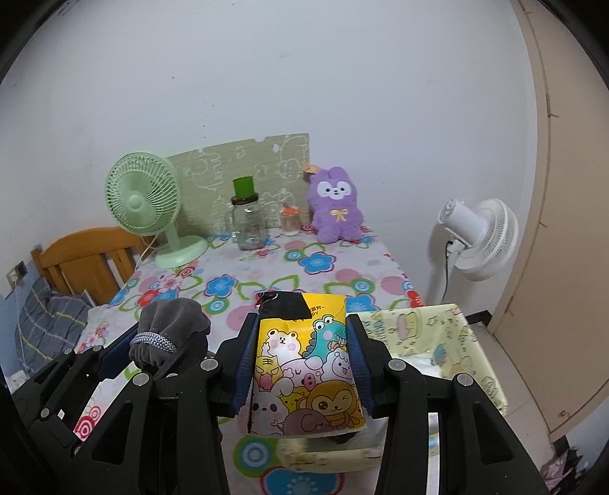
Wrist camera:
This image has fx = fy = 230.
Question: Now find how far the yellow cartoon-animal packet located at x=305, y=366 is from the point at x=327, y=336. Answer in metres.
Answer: Straight line: 0.017 metres.

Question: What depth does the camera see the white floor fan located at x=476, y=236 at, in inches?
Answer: It's 23.1 inches away.

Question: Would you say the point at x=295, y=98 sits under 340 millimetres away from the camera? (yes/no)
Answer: No

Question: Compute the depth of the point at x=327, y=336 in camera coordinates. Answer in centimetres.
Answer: Estimated at 10.4 centimetres.

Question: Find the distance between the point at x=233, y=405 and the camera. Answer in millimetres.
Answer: Close to 66 millimetres.

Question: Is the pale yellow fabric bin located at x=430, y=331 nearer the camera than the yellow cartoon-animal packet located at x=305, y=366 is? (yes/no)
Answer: No

